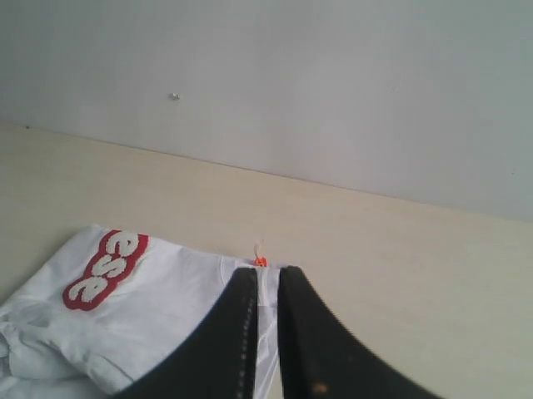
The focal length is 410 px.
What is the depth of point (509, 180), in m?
0.575
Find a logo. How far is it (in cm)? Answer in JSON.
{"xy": [121, 248], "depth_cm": 54.6}
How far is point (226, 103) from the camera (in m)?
0.663
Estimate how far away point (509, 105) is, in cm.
50.6
